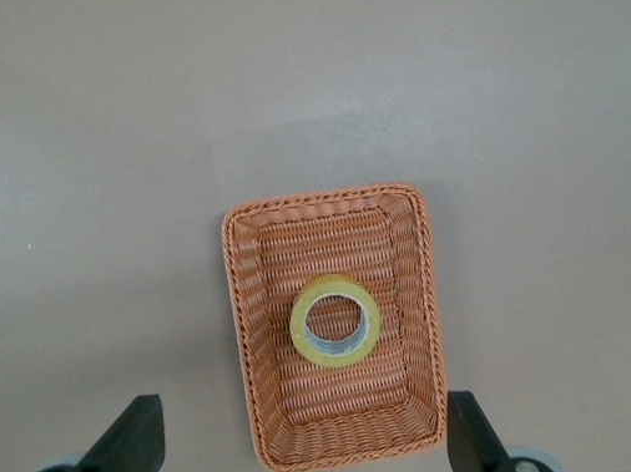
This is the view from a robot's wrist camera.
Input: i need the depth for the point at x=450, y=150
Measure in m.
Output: Roughly 0.622 m.
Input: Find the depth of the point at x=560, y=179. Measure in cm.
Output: It's roughly 62.9 cm from the lens.
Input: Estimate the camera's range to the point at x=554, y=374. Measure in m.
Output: Approximately 0.657 m.
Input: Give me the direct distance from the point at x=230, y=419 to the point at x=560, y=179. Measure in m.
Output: Close to 0.545 m.
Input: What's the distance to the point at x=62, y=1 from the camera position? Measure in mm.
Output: 591 mm.
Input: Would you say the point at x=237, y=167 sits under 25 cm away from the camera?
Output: no
